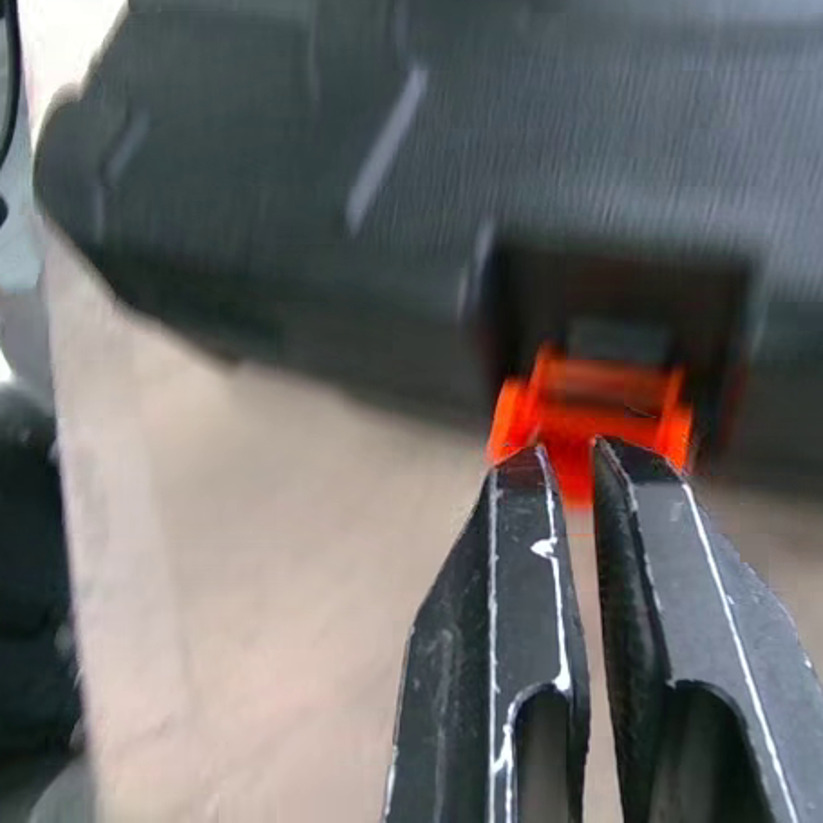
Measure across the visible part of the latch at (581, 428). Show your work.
True size ≈ 3.2 cm
Endpoints: (495, 413), (692, 449)
Apparent size = √((692 − 495)² + (449 − 413)²) = 200 px
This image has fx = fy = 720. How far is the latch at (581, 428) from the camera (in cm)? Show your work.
Distance = focal length × true size ÷ apparent size = 720 × 3.2 ÷ 200 = 11.5 cm
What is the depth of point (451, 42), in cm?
12.1
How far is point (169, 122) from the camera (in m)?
0.13
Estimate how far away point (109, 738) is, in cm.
13.8
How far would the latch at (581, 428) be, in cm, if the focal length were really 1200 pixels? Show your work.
Distance = focal length × true size ÷ apparent size = 1200 × 3.2 ÷ 200 = 19.2 cm
